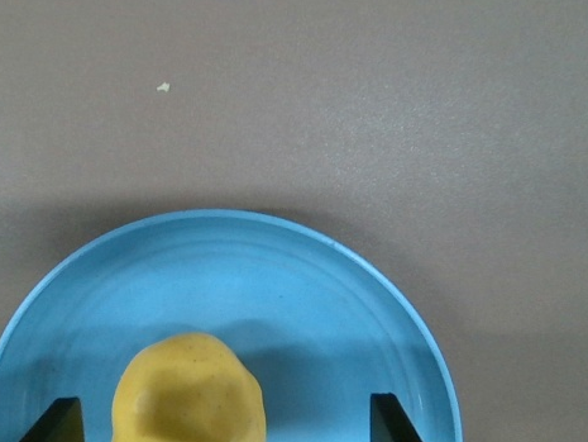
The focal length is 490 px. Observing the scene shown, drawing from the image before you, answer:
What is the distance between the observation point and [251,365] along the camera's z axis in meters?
0.211

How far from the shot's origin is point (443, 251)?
8.47 inches

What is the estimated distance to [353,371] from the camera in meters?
0.210

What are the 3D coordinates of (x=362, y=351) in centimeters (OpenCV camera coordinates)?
(2.8, 5.5, 20.8)

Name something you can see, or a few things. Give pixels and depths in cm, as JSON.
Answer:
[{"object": "small white crumb", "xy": [162, 86], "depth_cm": 20.8}, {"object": "potato", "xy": [187, 438], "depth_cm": 15.8}]

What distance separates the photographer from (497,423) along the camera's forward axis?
0.720 feet

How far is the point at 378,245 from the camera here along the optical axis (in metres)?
0.214

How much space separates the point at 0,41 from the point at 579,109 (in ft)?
0.822

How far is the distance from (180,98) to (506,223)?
150mm

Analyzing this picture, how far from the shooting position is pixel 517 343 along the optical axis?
21.8 centimetres

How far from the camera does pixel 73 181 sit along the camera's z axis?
0.209 m

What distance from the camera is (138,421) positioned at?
159mm

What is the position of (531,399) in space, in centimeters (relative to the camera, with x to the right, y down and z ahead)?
(10.4, 7.8, 21.9)

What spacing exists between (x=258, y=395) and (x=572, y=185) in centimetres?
15.8

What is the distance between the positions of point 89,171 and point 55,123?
0.085 feet

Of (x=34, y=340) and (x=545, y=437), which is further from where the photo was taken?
(x=545, y=437)
